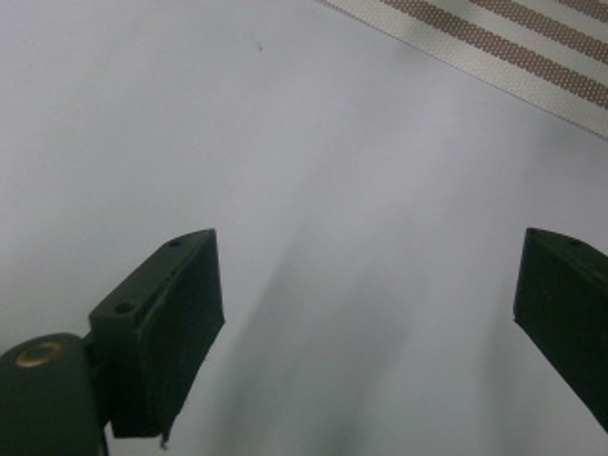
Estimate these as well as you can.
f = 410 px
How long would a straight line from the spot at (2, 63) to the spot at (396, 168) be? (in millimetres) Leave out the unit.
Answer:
157
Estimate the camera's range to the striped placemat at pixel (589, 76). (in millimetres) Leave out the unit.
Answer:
166
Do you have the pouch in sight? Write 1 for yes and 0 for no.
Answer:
0
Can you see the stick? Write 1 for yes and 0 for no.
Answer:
0
